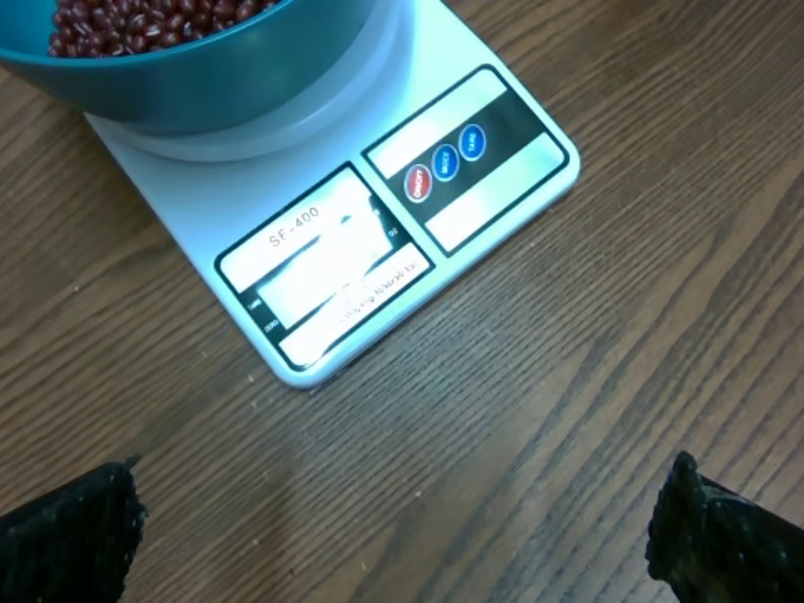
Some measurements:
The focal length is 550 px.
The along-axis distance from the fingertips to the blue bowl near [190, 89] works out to 9.9 cm.
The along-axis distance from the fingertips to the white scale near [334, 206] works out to 13.9 cm.
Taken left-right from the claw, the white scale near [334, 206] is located 2.8 cm to the left.
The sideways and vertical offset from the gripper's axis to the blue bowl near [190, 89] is 6.3 cm to the left and 5.9 cm up.
